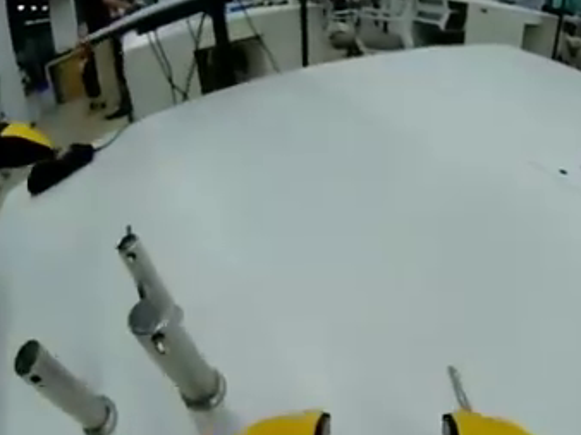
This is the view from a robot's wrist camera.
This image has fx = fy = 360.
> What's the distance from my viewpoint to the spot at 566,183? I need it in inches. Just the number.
10.5
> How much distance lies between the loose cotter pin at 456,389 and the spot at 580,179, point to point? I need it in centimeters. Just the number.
26.4
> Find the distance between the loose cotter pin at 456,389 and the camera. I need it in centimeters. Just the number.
14.6
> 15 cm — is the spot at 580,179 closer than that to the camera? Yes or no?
no
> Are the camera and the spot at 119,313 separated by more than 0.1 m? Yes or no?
yes
